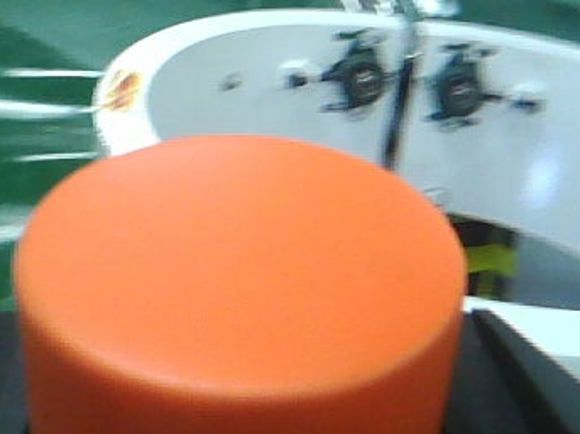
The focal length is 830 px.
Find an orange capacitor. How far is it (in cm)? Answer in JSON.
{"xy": [240, 301], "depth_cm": 8.6}
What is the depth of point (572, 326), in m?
0.470
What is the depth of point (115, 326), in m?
0.081
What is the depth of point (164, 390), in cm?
7.8
